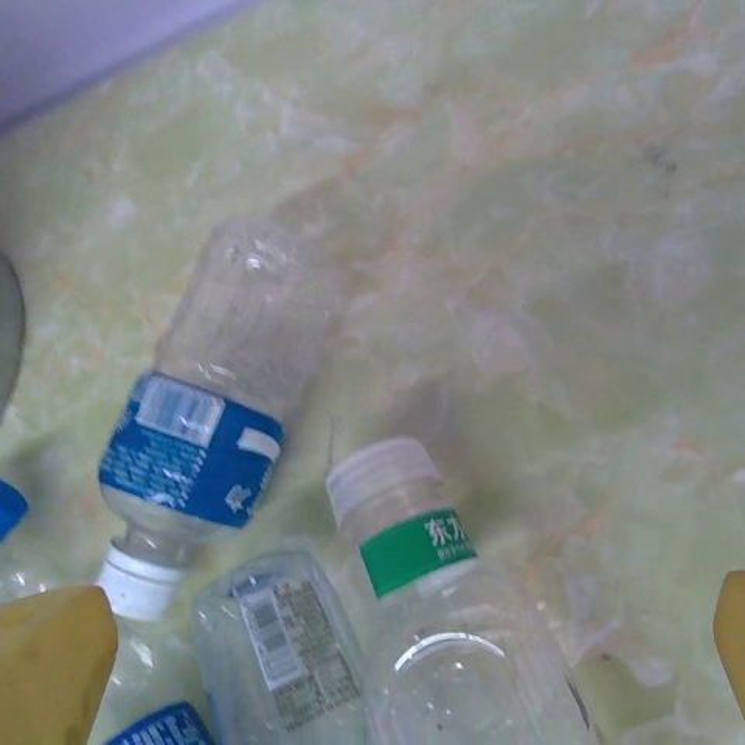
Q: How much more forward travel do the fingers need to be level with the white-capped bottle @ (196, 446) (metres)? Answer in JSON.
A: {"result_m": 0.120}
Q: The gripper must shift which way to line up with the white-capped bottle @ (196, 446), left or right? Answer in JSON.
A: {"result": "left"}
